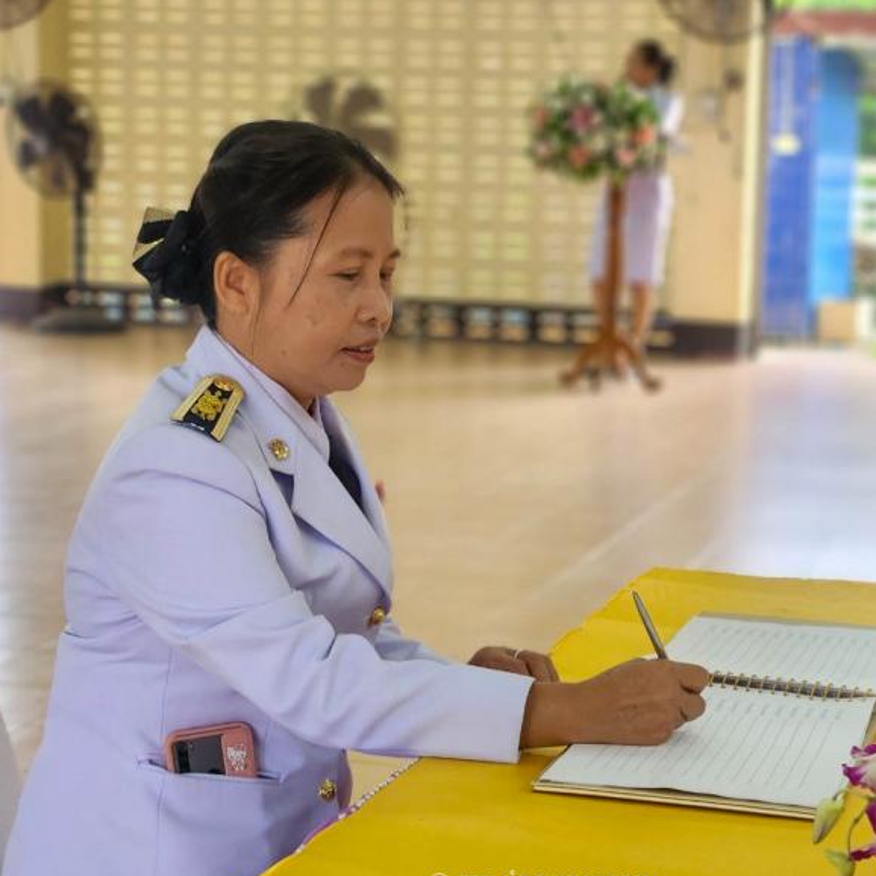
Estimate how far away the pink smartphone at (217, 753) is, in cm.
145.8
